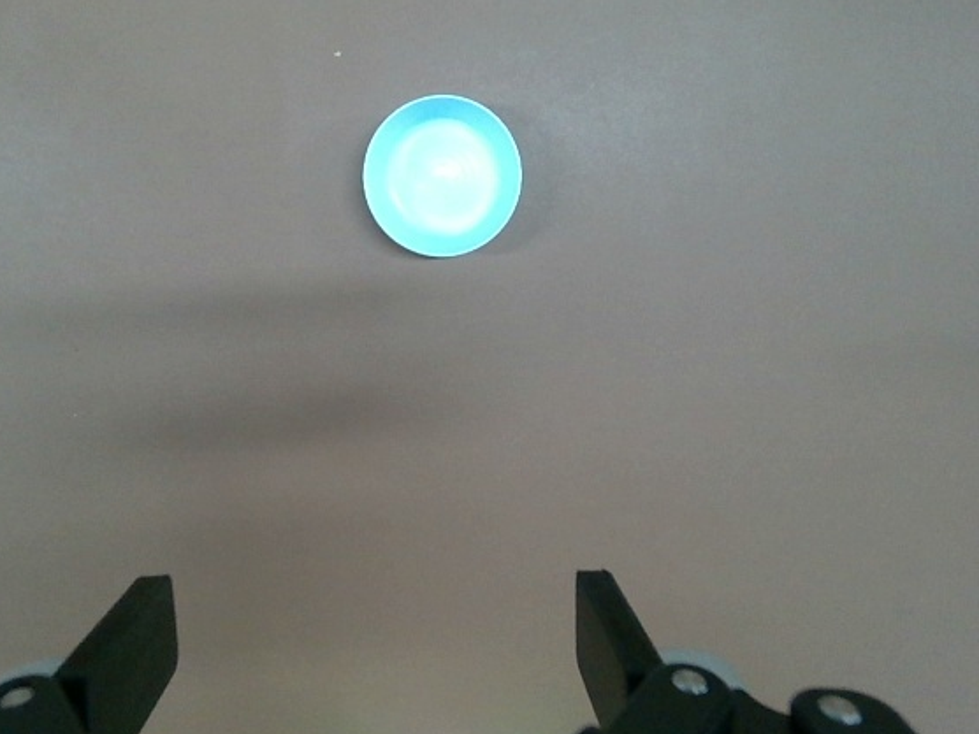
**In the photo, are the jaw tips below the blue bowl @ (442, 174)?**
yes

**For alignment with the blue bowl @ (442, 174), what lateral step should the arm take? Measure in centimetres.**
3 right

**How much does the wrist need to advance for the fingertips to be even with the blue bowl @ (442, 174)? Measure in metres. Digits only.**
0.40

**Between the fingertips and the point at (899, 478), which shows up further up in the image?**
the point at (899, 478)

